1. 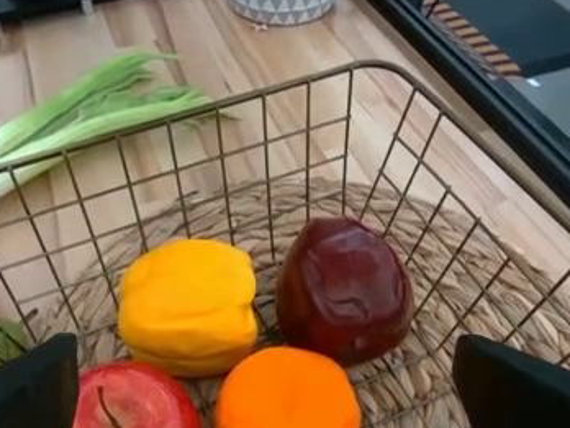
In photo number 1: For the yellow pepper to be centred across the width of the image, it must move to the right.
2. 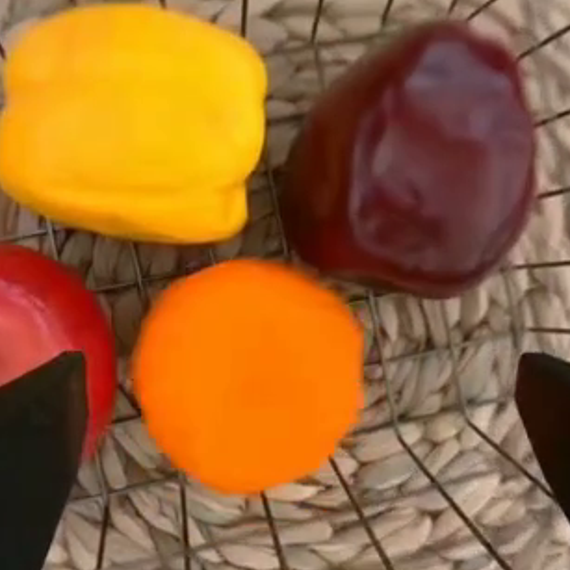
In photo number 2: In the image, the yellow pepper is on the left.
